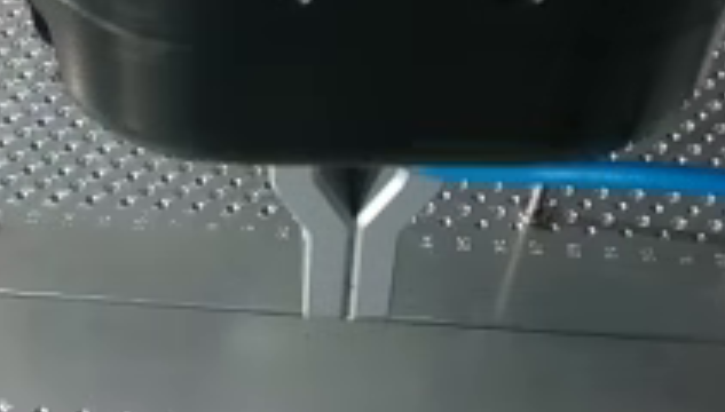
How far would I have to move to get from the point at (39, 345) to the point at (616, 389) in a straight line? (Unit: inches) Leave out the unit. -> 11.3
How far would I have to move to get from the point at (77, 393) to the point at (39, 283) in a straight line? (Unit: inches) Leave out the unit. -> 2.9
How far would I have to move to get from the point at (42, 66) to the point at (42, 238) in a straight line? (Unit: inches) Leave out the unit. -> 5.7
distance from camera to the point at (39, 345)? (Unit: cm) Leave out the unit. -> 51.0
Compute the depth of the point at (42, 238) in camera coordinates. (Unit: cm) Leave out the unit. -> 55.6
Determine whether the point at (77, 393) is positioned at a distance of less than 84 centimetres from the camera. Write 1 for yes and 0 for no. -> 1
